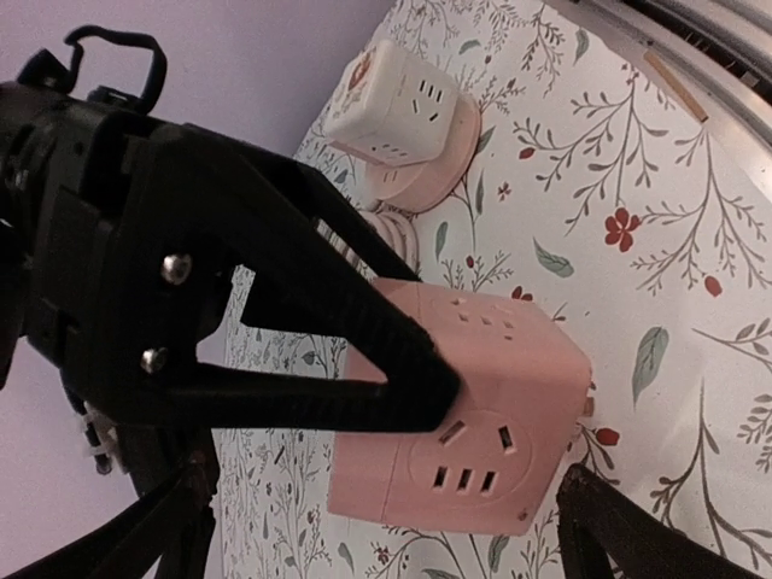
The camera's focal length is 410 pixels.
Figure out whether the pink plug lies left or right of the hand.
right
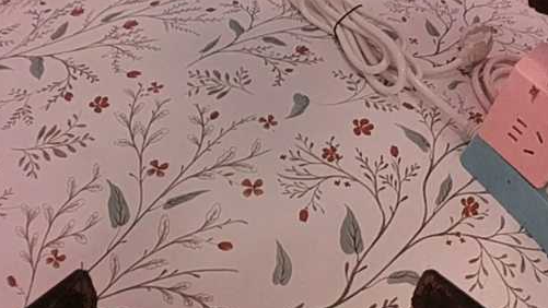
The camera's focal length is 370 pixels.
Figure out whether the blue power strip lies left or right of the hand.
right
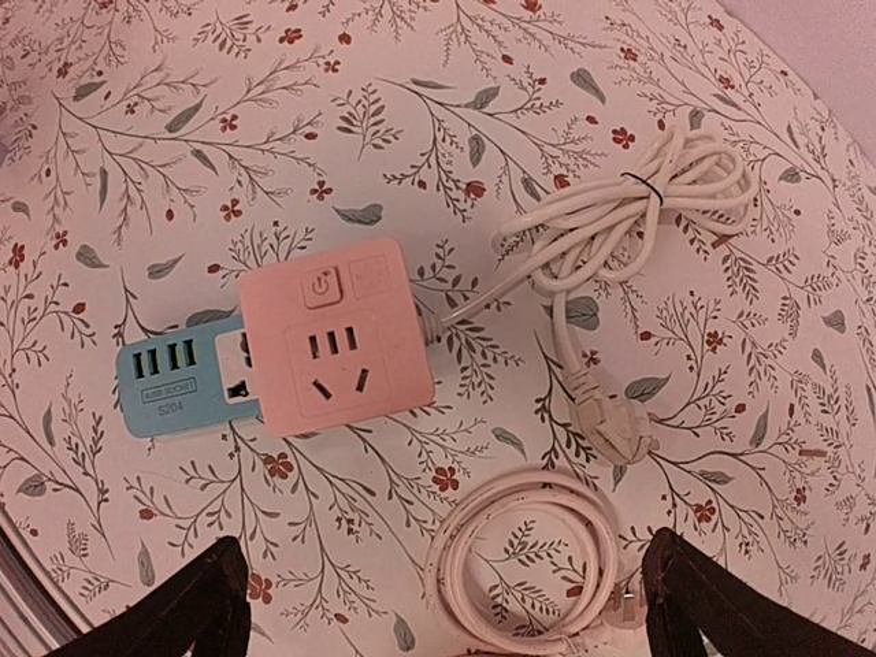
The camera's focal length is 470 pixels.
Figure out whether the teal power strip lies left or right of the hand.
left
